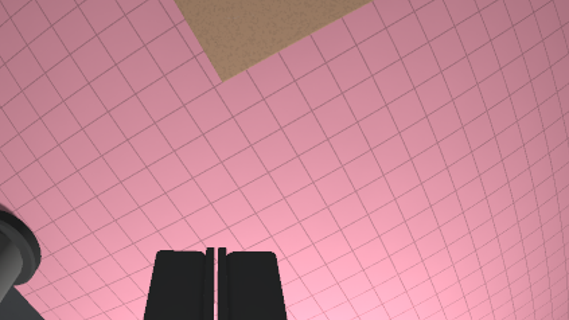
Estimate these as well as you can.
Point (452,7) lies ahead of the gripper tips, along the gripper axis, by 26.7 centimeters.
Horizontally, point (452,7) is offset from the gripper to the right.
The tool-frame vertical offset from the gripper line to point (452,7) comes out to 4.9 centimeters up.
